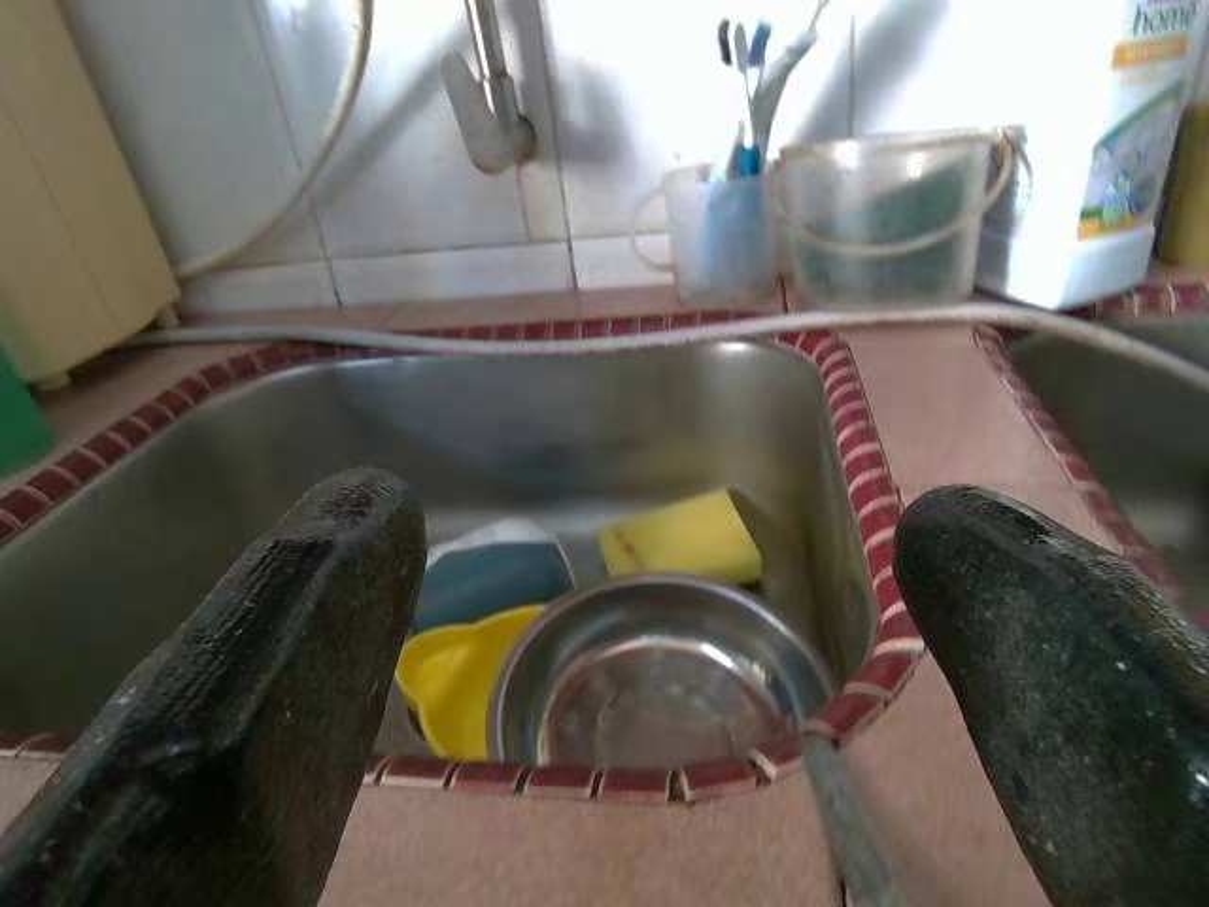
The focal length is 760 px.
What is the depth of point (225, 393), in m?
0.49
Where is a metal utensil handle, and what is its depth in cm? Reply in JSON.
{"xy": [851, 832], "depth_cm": 16.9}
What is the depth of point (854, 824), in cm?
17.1
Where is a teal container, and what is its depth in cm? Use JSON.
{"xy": [27, 439], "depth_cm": 39.4}
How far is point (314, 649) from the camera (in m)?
0.07
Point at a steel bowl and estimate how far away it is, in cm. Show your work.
Pixel: (656, 669)
Edges: (503, 670), (826, 670)
Size in pixels = 826 - 503 = 323 px
Real size ~ 13.8 cm
Depth = focal length * real size / size in pixels = 760 * 13.8 / 323 = 32.5 cm
